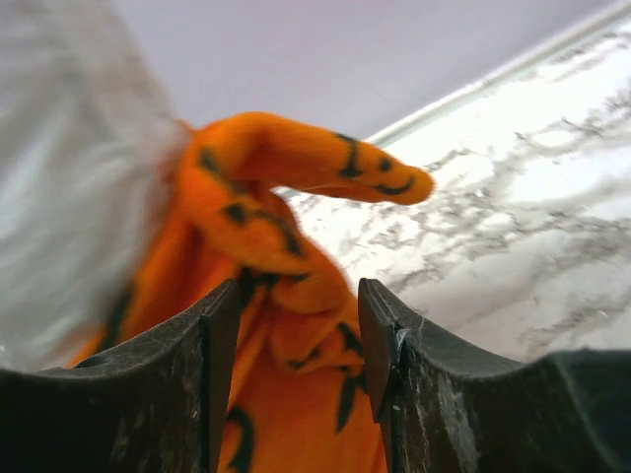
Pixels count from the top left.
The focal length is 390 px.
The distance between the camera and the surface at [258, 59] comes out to fifty-seven centimetres.
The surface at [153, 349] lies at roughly eight centimetres from the camera.
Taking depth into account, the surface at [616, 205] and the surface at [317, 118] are forty-six centimetres apart.
